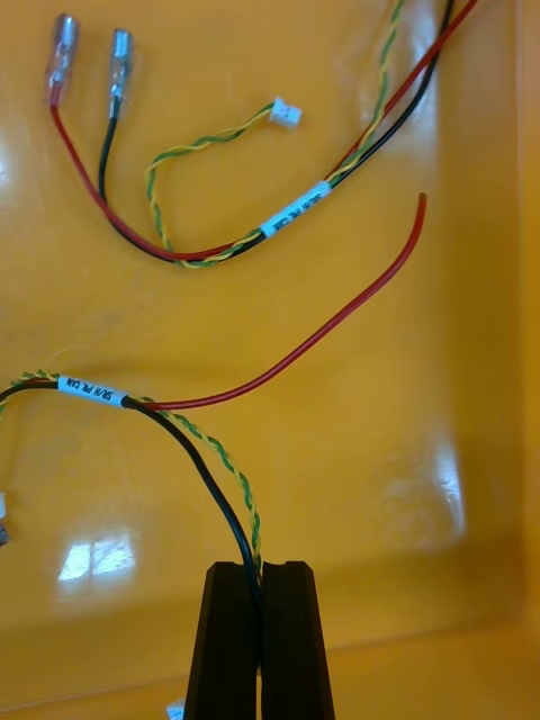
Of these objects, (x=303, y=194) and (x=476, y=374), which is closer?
(x=303, y=194)

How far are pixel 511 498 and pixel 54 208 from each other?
0.641 ft

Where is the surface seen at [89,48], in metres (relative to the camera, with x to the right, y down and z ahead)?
(-0.048, -0.087, 0.123)

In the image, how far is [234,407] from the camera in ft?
0.511

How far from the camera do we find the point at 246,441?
0.524ft

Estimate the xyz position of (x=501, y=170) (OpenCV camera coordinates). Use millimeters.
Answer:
(76, -60, 139)

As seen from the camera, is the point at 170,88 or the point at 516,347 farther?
the point at 516,347

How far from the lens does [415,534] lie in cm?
17.6

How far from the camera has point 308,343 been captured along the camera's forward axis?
0.151m

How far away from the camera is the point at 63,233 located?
136mm

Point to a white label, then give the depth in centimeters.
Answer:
(91,390), 14.8 centimeters

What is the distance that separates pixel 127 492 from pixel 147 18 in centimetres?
15.0

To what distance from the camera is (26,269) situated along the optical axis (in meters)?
0.138

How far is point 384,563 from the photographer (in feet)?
0.589

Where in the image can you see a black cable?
(204, 466)

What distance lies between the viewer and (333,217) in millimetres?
140

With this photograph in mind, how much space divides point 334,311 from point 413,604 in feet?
0.435

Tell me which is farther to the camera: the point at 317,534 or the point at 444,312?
the point at 317,534

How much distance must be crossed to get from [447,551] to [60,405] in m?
0.160
